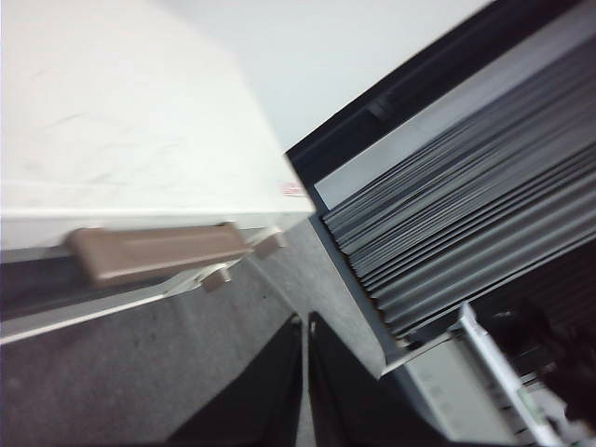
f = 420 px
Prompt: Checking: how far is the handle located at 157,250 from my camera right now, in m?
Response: Roughly 0.225 meters from the viewpoint.

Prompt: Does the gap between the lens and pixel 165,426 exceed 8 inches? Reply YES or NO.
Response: YES.

